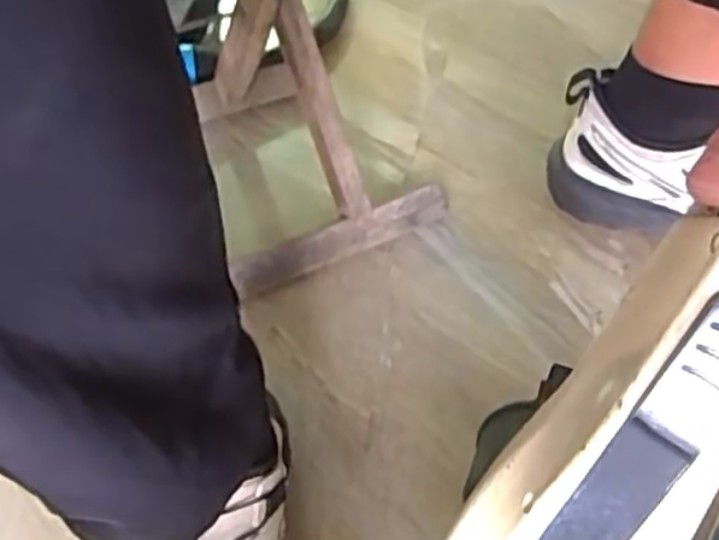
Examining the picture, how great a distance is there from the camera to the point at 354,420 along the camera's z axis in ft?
1.784

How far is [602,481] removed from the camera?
0.705 ft

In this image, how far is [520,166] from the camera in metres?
0.707

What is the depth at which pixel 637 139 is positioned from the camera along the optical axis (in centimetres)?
58.2

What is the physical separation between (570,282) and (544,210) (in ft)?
0.254

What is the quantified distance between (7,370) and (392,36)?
70.3 centimetres

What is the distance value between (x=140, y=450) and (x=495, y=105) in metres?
0.583

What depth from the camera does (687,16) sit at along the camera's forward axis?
54.2 cm

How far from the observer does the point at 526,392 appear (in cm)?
54.4

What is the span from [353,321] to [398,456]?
123mm

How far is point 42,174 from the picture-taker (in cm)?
19.7

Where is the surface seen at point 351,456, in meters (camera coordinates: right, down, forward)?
(-0.004, 0.119, 0.522)

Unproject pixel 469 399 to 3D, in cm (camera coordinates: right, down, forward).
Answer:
(7.4, 8.7, 54.4)

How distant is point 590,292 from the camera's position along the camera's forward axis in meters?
0.609

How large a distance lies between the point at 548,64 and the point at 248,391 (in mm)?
567

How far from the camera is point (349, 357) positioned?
22.93 inches

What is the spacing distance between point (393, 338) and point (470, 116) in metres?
0.272

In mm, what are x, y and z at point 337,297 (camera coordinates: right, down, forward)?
(-14, 22, 628)
